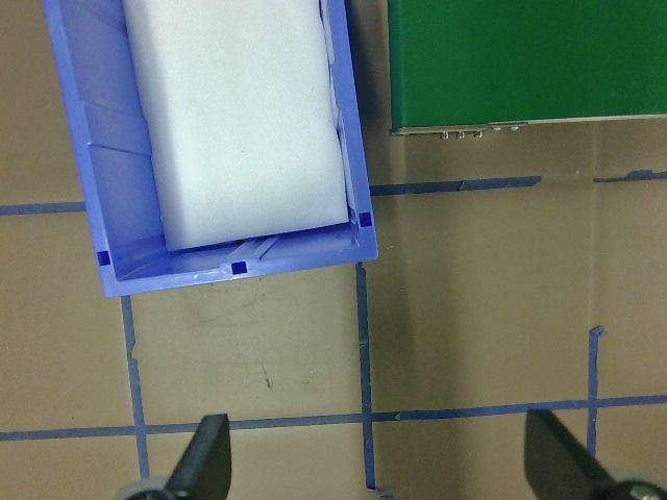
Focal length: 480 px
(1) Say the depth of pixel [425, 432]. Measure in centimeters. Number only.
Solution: 51.9
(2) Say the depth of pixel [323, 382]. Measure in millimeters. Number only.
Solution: 511
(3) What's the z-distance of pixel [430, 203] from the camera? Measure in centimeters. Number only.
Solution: 48.2
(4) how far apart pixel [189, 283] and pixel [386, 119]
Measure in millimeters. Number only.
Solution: 247
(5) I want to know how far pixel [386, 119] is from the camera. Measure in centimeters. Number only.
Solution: 47.0
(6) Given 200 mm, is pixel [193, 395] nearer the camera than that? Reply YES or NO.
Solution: NO.
